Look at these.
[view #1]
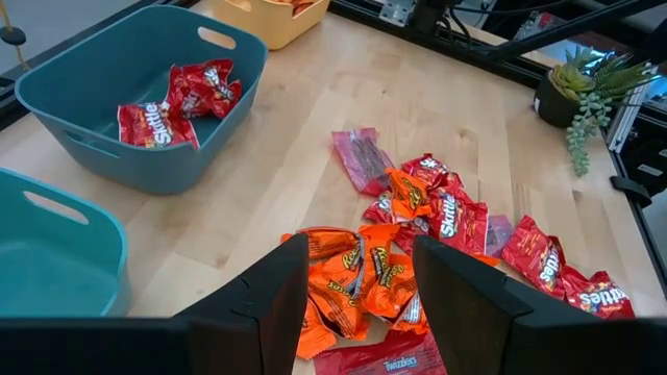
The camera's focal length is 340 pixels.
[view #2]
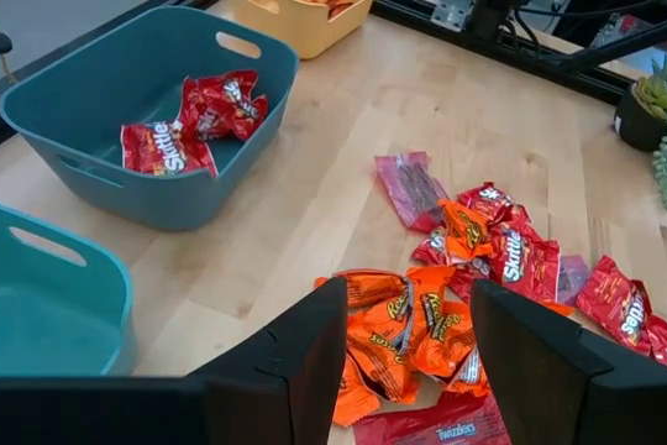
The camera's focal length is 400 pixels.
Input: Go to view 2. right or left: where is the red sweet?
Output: Right
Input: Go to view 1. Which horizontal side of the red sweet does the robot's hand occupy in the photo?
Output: Left
